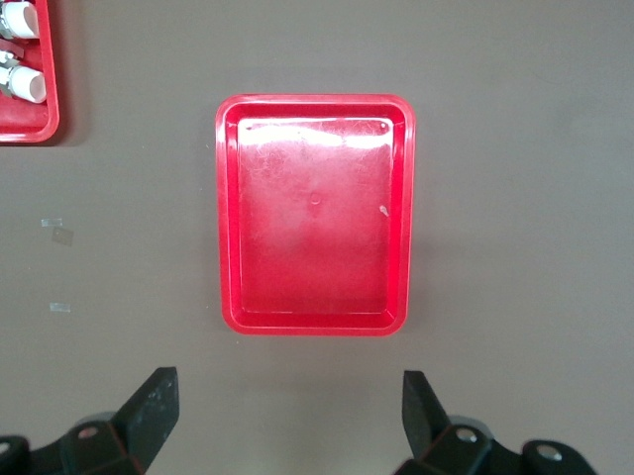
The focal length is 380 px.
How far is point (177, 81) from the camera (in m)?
0.53
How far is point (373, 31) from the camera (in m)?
0.51
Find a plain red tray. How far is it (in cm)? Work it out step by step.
Location: (315, 168)
Edges: (315, 95), (315, 333)
Size in pixels = 333 - 95 = 238 px
Actual size: about 32.9 cm
Depth = focal length * actual size / size in pixels = 380 * 32.9 / 238 = 52.5 cm
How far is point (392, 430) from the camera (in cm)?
60.5
